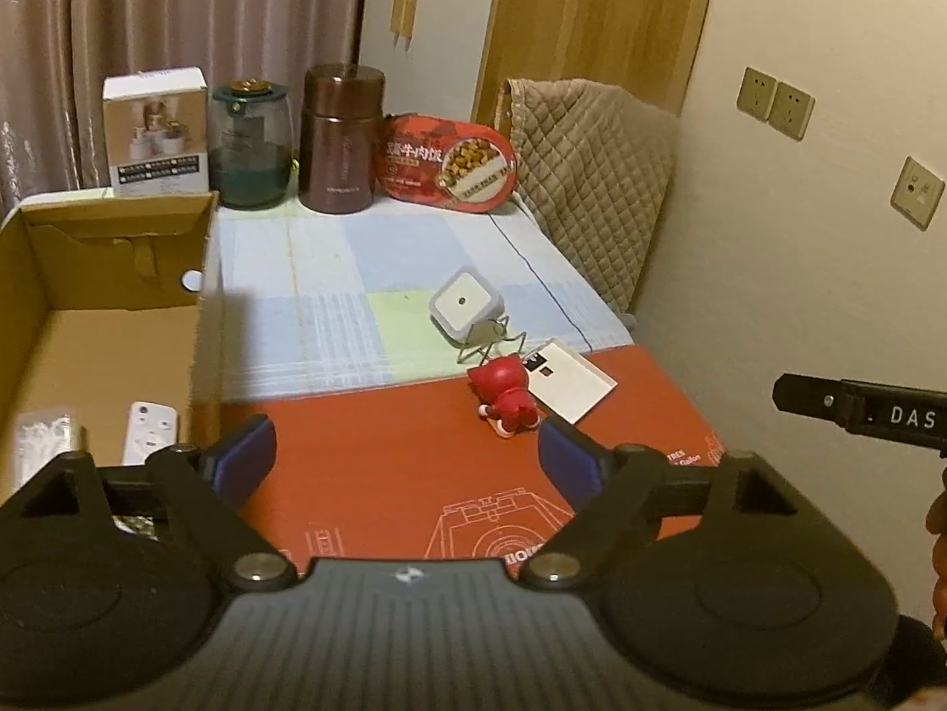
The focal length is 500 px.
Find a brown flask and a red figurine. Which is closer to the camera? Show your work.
Brown flask: at (341, 95), depth ≈ 59.9 cm
Red figurine: at (498, 382), depth ≈ 42.1 cm
Depths: 42.1 < 59.9
Closer: red figurine
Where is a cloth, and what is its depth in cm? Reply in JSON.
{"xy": [595, 151], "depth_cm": 84.4}
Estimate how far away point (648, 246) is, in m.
0.998
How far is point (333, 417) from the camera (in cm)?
41.1
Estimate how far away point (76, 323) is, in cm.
43.8
